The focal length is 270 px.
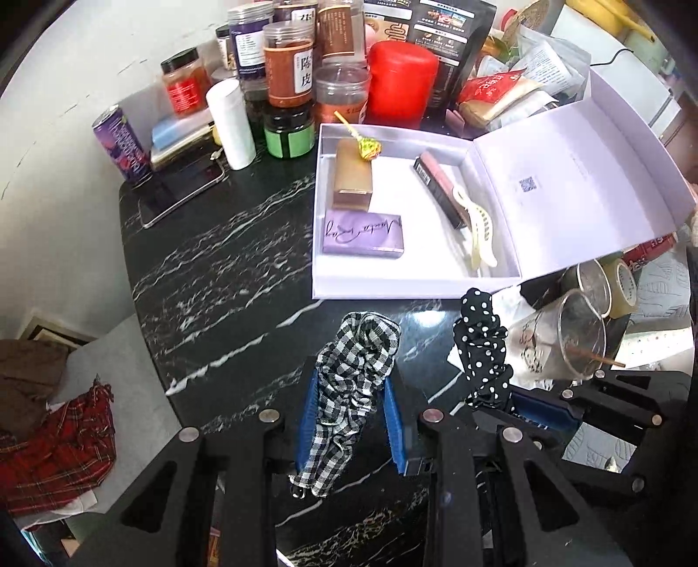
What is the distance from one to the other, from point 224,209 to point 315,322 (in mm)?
193

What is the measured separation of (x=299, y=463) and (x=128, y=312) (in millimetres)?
846

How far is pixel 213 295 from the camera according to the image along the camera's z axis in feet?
0.89

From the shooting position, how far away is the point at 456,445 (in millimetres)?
64

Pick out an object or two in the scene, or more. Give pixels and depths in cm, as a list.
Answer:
- glossy black table (227, 279): 28.0 cm
- open white box (393, 288): 25.4 cm
- checked scrunchie (356, 371): 10.2 cm

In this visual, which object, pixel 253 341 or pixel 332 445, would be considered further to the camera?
pixel 253 341

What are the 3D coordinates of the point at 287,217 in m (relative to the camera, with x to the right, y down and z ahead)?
(-0.073, -0.094, 0.311)

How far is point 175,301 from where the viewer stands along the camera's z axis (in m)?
0.27

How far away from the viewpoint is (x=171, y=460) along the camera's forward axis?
5.1cm

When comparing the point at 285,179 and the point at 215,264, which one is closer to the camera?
the point at 215,264

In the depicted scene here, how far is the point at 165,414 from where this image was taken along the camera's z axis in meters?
0.46

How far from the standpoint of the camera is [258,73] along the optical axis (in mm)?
247

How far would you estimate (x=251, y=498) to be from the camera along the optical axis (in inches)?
1.76

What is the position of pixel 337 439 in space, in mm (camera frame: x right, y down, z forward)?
(-5, 62, 103)

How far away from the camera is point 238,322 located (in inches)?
10.44

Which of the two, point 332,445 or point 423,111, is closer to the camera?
point 332,445

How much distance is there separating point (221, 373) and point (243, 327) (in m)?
0.05

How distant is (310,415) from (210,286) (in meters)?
0.24
